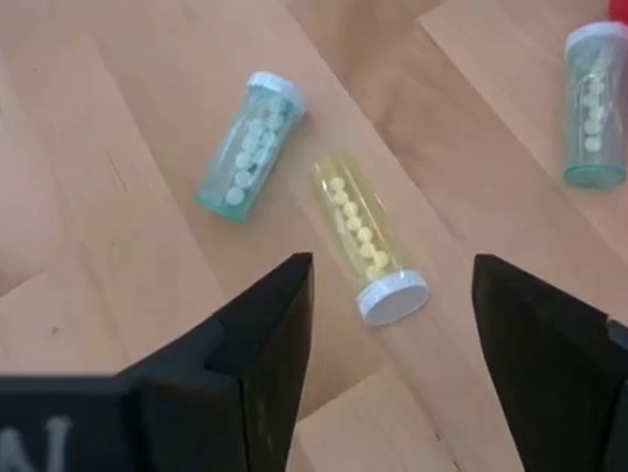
Input: What is the length of the white cap @ 392,296 at its widest or tallest, whichever is longer? Reply in plain English.
Output: I make the white cap @ 392,296 about 2.8 cm.
Input: Along the viewing direction, how far away is the white cap @ 392,296? Reply in plain English.
Output: 18.2 cm.
